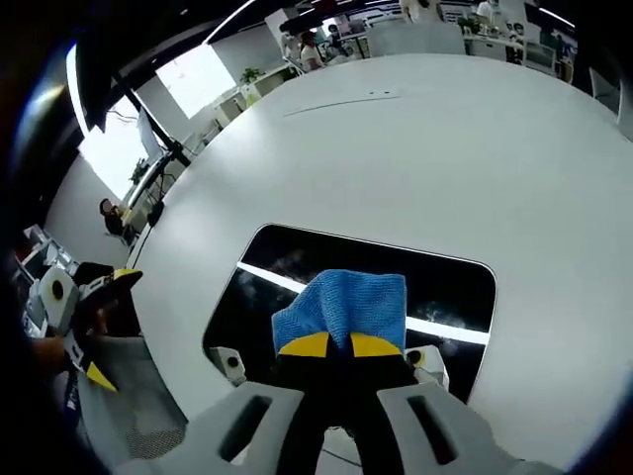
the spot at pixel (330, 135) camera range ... 29.1 centimetres
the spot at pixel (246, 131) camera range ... 51.3 centimetres
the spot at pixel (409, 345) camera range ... 11.1 centimetres
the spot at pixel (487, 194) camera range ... 14.6 centimetres
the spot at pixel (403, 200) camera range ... 17.7 centimetres
